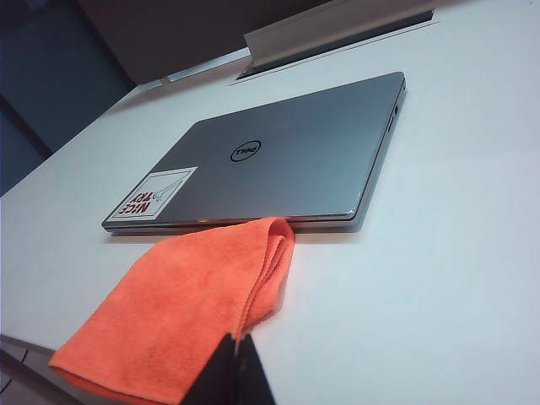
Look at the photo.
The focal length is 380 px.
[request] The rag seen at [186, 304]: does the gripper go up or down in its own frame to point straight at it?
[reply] Go down.
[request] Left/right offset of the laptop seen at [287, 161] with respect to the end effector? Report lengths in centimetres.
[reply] For the laptop seen at [287, 161]: 1.5 cm right.
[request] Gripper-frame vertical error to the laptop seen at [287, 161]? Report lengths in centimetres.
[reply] Shift 8.3 cm down.
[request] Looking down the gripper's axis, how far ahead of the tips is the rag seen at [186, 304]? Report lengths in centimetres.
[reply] About 14.5 cm, forward only.
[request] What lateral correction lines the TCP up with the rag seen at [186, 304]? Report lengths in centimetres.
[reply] That's 6.1 cm left.
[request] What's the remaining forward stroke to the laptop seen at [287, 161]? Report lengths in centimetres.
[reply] I'd say 28.3 cm.
